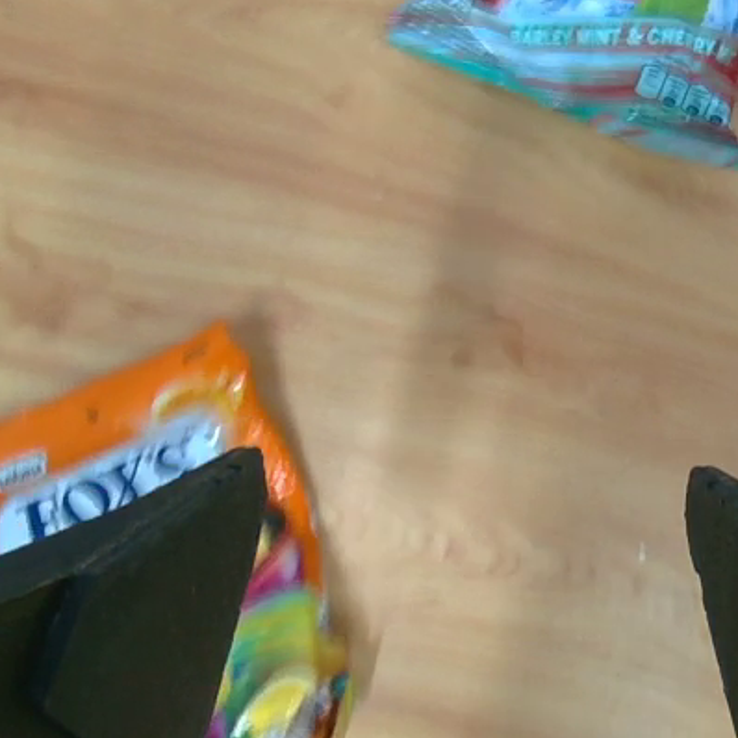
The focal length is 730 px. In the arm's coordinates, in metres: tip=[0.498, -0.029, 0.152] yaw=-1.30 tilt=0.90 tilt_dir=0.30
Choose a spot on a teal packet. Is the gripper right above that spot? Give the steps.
Teal packet: pixel (612, 25)
Going straight down, the gripper lands at: (484, 439)
Offset right in the picture ≈ 0.041 m
Offset up in the picture ≈ 0.142 m
Picture right, in the arm's axes = (cos(yaw), sin(yaw)) = (cos(-1.30), sin(-1.30)) = (0.267, -0.964)
Picture up, in the arm's axes = (-sin(yaw), cos(yaw)) = (0.964, 0.267)
Move = offset right · picture right + offset up · picture up = 0.041 · (0.267, -0.964) + 0.142 · (0.964, 0.267) = (0.148, -0.002) m
Goal = tip + move = (0.498, -0.029) + (0.148, -0.002) = (0.646, -0.031) m
Length of the move = √(0.148² + (-0.002)²) = 0.148 m
Lined up (within 0.02 m)? 0.148 ≥ 0.02, so no
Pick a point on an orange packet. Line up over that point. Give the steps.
Orange packet: pixel (112, 458)
Going straight down, the gripper lands at: (484, 439)
Offset right in the picture ≈ -0.135 m
Offset up in the picture ≈ -0.010 m
Picture right, in the arm's axes = (cos(yaw), sin(yaw)) = (cos(-1.30), sin(-1.30)) = (0.267, -0.964)
Picture up, in the arm's axes = (-sin(yaw), cos(yaw)) = (0.964, 0.267)
Move = offset right · picture right + offset up · picture up = -0.135 · (0.267, -0.964) + (-0.010) · (0.964, 0.267) = (-0.046, 0.127) m
Goal = tip + move = (0.498, -0.029) + (-0.046, 0.127) = (0.452, 0.098) m
Length of the move = √((-0.046)² + 0.127²) = 0.135 m
Already lined up (within 0.02 m)? 0.135 ≥ 0.02, so no
